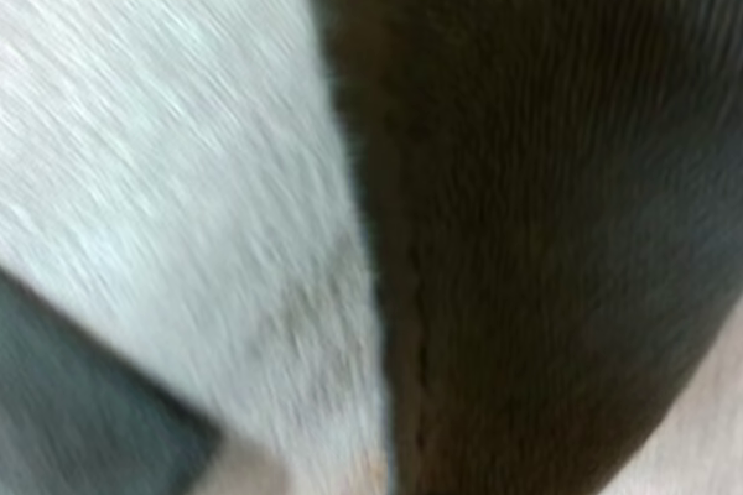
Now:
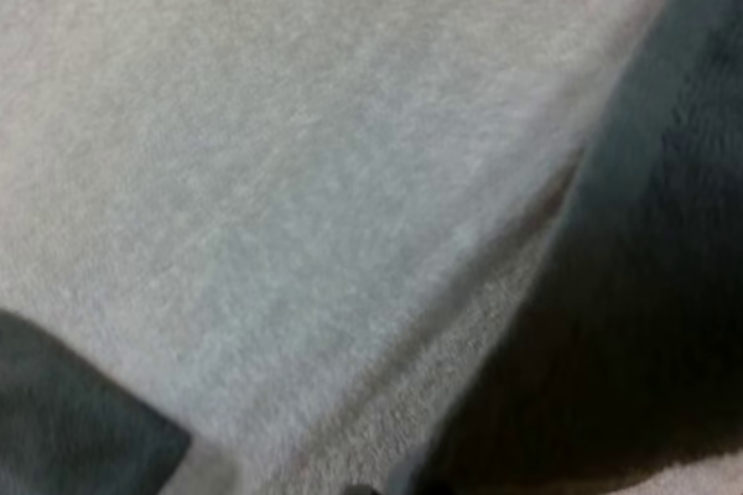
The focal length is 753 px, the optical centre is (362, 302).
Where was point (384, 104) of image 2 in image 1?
out of view
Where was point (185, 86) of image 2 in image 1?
out of view
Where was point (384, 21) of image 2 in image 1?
out of view
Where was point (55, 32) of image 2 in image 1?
out of view
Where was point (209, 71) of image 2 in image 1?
out of view
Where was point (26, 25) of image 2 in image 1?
out of view
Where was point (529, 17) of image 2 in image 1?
out of view
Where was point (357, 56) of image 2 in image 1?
out of view
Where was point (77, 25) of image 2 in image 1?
out of view
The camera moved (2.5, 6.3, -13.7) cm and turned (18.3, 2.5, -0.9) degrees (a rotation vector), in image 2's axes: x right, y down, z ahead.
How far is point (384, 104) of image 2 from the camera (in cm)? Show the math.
Same point in image 1: out of view, so can't triangulate
Depth ≈ 36.7 cm
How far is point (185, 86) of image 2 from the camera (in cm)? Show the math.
Same point in image 1: out of view, so can't triangulate
Depth ≈ 39.4 cm
